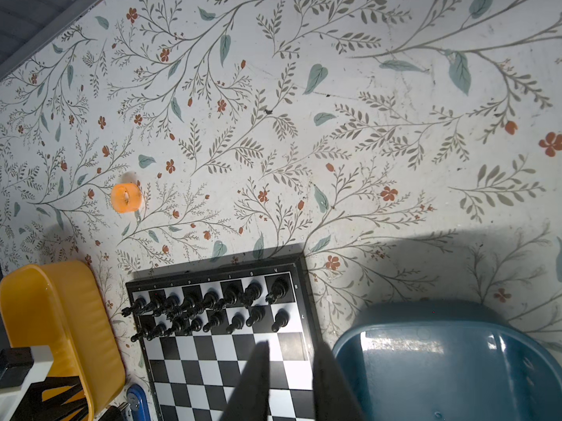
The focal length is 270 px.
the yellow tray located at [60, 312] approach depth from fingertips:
21.2 cm
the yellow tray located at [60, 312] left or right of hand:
left
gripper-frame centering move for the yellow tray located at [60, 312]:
32.6 cm to the left; 20.7 cm down
